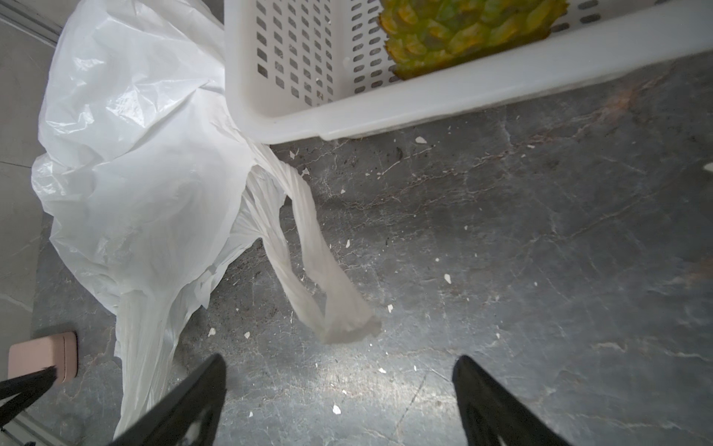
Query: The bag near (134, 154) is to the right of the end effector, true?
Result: no
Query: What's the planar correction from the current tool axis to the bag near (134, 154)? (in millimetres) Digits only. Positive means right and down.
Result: -250, -25
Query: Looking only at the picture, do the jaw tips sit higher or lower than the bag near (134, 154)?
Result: lower
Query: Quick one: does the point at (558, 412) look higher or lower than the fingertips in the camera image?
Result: lower
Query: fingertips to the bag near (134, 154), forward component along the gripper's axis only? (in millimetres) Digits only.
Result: 233
